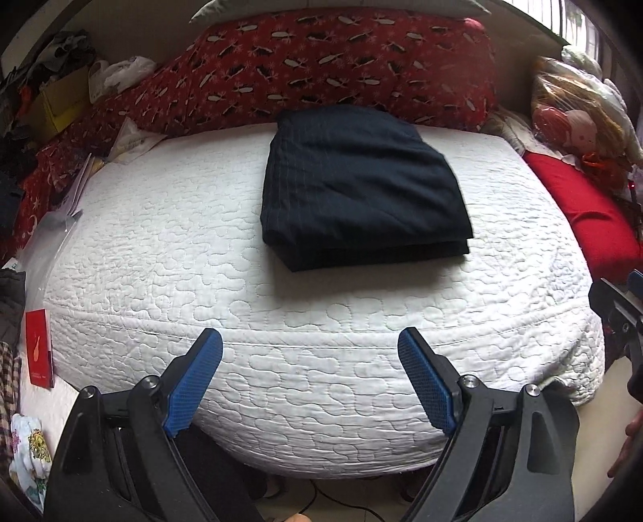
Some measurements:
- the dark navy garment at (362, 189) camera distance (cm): 21.6
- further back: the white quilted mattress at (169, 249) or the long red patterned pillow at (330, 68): long red patterned pillow
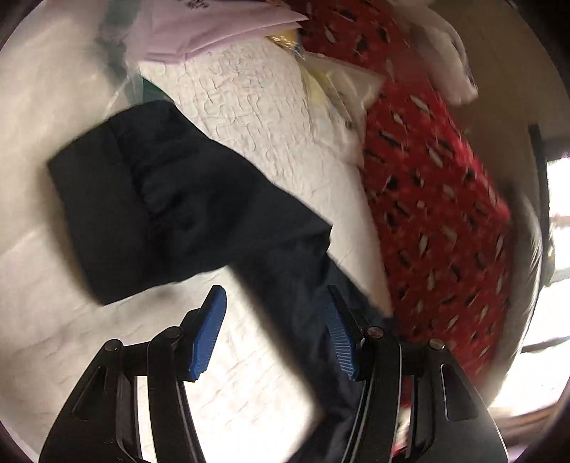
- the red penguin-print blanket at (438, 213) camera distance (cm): 26.1
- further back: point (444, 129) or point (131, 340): point (444, 129)
